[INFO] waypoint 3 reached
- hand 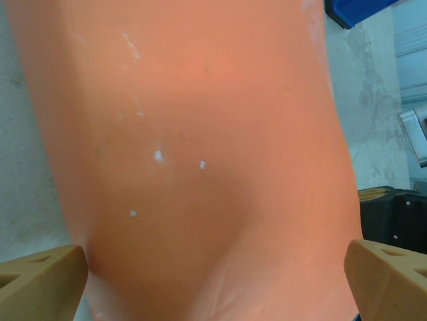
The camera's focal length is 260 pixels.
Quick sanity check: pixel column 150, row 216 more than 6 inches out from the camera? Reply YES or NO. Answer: NO
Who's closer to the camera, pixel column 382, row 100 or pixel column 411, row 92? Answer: pixel column 382, row 100
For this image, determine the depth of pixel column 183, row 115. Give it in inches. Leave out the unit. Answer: 4
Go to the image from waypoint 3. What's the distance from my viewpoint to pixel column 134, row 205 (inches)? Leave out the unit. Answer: 3
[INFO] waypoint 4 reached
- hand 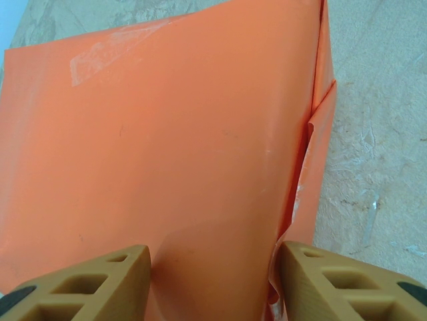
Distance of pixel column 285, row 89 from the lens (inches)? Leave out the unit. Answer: 3
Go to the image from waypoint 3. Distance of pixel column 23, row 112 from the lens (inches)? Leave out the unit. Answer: 5
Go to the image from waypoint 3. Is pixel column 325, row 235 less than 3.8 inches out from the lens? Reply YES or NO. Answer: NO
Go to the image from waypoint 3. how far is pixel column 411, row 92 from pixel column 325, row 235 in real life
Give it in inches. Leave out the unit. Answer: 23
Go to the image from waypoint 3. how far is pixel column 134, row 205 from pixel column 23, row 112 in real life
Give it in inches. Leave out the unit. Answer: 3
